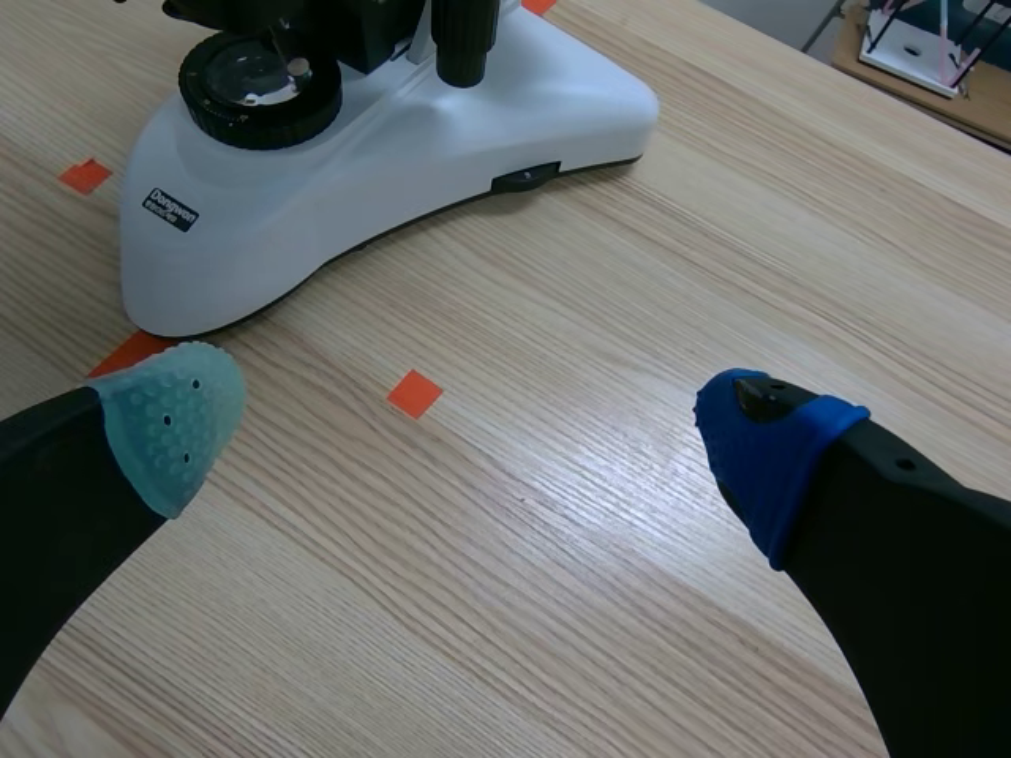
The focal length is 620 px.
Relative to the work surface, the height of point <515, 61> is 2 inches.
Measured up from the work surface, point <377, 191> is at 2 inches.
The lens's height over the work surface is 11 inches.
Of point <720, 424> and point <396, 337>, point <396, 337> is lower.
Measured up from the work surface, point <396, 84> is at 3 inches.
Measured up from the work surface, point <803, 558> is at 7 inches.
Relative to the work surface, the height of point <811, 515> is 7 inches.
